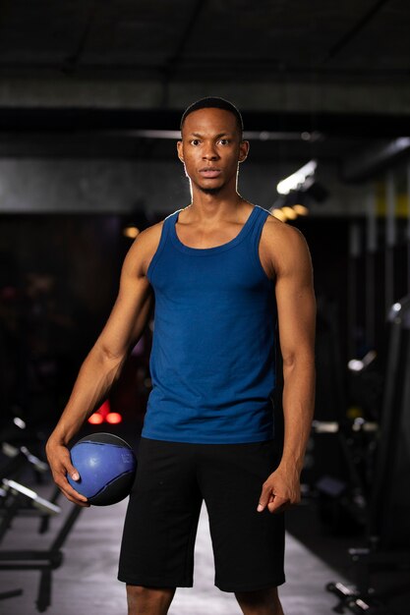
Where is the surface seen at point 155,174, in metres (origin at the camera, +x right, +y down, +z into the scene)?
(-0.22, -0.61, 5.23)

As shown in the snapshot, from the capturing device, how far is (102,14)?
5.11 m

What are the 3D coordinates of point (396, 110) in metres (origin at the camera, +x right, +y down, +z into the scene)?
(1.08, -1.11, 6.48)

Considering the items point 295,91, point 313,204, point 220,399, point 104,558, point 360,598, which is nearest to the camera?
point 220,399

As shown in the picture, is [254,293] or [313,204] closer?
[254,293]

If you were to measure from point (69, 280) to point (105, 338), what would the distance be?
3.88 metres

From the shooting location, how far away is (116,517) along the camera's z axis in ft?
19.6

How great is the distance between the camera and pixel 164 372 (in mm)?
2342

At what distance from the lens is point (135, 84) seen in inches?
217

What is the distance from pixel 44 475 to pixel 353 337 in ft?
18.1

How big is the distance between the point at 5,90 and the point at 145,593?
337 centimetres

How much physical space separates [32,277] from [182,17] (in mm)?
1801

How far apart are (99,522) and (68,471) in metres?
3.58

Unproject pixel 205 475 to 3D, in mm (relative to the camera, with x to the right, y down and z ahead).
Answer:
(2, 338, 2324)

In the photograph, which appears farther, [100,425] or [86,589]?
[100,425]

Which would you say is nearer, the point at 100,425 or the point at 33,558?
the point at 33,558

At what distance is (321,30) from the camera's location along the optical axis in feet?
19.9

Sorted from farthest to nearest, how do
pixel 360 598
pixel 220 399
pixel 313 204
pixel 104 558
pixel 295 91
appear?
pixel 313 204 > pixel 295 91 > pixel 104 558 > pixel 360 598 > pixel 220 399

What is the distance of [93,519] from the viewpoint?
19.3 feet

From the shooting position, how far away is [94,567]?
479 centimetres

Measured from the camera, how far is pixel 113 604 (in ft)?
13.5

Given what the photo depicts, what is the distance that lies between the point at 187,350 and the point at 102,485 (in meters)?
0.32

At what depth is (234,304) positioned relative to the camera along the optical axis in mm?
2293
